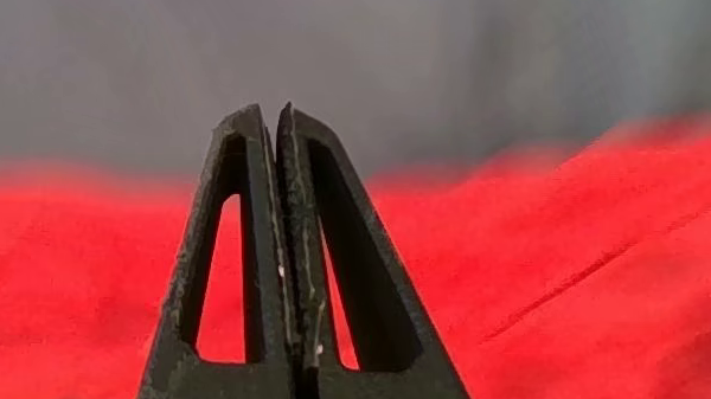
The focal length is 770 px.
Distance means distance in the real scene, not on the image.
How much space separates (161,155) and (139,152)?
0.016 meters

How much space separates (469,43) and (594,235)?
123 millimetres

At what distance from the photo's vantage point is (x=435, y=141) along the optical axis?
407 mm

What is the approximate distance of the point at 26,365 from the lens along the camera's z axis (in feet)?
1.384

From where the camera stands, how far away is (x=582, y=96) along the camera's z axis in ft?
1.298

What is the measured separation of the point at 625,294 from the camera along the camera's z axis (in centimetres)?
33.6

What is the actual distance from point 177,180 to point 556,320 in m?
0.216

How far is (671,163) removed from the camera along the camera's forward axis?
368 millimetres

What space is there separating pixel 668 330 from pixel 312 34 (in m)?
0.232

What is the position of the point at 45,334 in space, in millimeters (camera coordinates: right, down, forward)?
(-180, 79, 425)

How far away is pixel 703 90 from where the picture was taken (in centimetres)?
38.6

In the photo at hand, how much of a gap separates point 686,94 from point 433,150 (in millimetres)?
116

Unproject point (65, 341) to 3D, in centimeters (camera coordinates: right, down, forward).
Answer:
(-16.6, 8.2, 42.2)

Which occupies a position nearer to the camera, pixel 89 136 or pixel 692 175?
pixel 692 175

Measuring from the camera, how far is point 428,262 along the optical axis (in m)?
0.359

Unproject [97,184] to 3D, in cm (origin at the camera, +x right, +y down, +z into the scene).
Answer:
(-15.7, -0.9, 44.8)

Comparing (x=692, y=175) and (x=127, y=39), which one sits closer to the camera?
(x=692, y=175)

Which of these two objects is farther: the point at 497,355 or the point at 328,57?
the point at 328,57

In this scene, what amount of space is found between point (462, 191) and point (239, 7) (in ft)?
0.580

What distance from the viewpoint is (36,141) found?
465 millimetres

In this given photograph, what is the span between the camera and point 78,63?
1.539 ft
